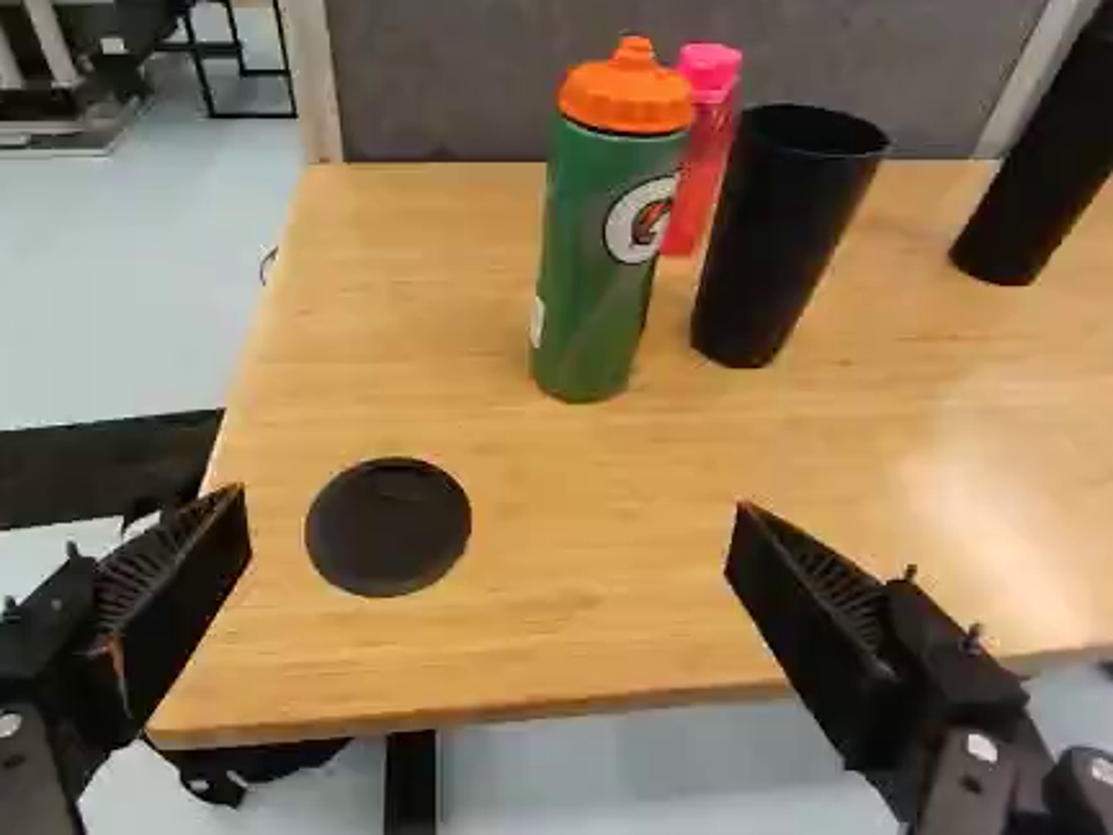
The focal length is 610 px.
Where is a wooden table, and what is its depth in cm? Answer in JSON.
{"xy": [542, 632], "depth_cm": 30.4}
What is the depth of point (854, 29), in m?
0.695
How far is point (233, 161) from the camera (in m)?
2.388
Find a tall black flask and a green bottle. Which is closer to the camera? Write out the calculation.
Tall black flask: at (1083, 127), depth ≈ 47.2 cm
Green bottle: at (593, 282), depth ≈ 36.1 cm
Compare the depths: 36.1 < 47.2
Closer: green bottle
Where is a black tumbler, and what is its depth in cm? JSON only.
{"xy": [787, 233], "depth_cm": 38.1}
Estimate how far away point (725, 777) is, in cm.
86.1
